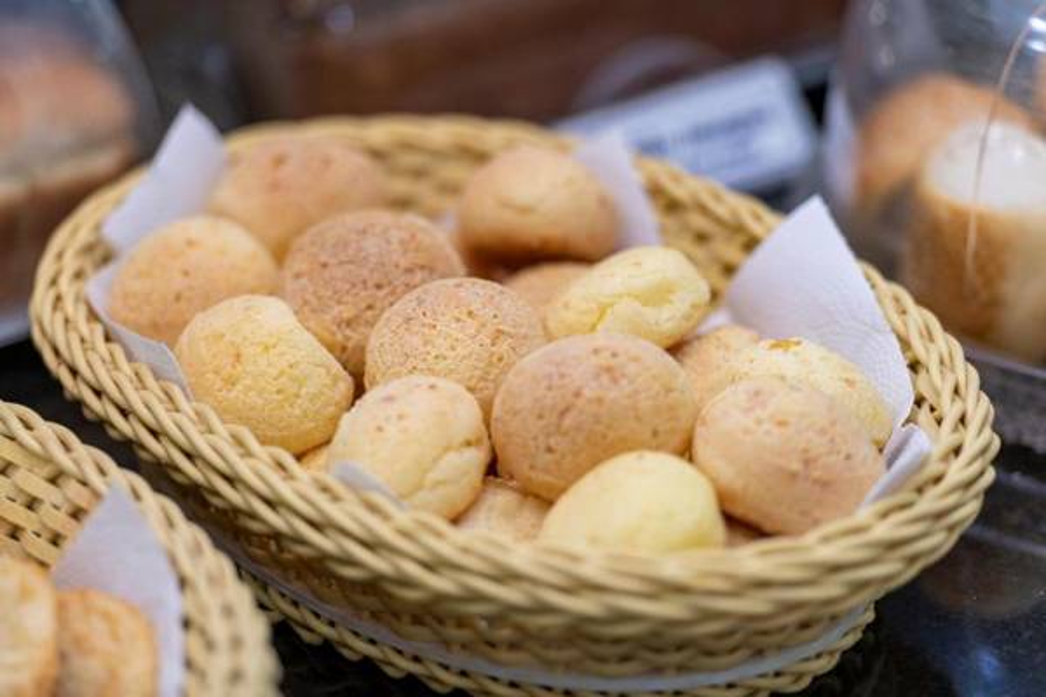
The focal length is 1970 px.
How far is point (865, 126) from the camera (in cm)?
73.9
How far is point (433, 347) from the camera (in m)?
0.555
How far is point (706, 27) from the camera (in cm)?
88.0
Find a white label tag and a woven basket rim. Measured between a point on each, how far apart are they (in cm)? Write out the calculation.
White label tag: pixel (719, 124), depth ≈ 80.7 cm
Woven basket rim: pixel (471, 541), depth ≈ 49.6 cm
Offset across the image ≈ 16.9 cm
Depth offset = 80.7 − 49.6 = 31.1 cm
Total distance = √(offset across the image² + depth offset²) = √(16.9² + 31.1²) = 35.4 cm
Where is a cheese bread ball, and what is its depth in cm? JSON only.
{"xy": [588, 410], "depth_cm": 52.2}
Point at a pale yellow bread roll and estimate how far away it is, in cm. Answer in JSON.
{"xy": [989, 250], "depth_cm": 64.5}
